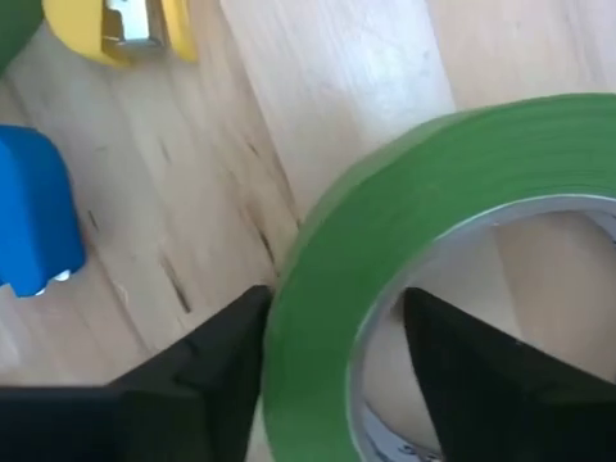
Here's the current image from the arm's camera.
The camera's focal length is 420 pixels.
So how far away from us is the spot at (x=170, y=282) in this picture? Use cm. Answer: About 10.9 centimeters
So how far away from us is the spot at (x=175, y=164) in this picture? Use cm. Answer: About 10.2 centimeters
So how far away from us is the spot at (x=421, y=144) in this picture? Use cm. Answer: About 7.7 centimeters
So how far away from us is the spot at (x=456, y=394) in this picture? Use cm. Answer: About 7.8 centimeters
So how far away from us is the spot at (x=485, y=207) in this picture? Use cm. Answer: About 7.8 centimeters
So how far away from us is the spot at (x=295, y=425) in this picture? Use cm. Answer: About 9.1 centimeters
